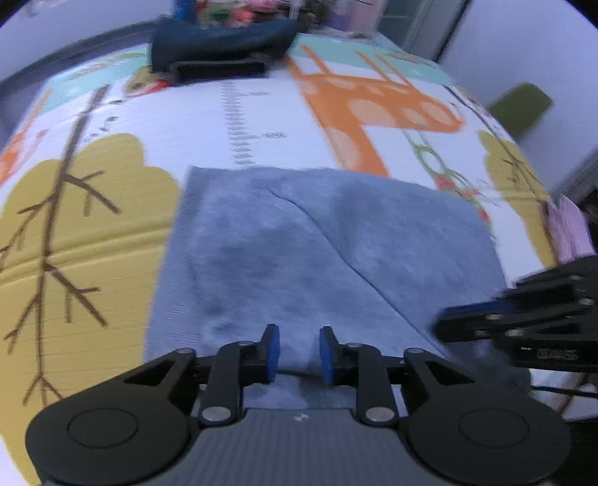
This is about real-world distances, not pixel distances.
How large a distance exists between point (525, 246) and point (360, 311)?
372 mm

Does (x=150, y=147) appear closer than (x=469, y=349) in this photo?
No

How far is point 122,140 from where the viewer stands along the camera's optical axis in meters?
0.29

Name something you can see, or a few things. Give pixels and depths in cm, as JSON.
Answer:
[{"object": "grey garment", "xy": [318, 254], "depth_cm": 18.8}, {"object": "play mat", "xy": [262, 123], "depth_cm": 34.2}]

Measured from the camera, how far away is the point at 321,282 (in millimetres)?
179

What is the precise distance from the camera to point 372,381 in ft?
0.24

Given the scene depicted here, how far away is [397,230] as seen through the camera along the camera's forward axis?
0.746 feet

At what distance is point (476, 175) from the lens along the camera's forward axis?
39.4cm

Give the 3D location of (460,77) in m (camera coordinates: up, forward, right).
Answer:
(1.255, 1.396, 1.089)

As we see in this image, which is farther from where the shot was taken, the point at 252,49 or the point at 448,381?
the point at 252,49

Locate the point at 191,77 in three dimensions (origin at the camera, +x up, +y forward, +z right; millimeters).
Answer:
(303, 368, -183)

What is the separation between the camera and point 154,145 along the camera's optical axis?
0.30 m

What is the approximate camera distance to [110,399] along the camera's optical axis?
5.4 cm

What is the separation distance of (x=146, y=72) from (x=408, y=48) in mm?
2075

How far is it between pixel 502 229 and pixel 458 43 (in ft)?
6.17

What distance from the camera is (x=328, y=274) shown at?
0.18 metres

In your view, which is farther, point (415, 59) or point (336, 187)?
point (415, 59)

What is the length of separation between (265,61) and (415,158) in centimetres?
30.4
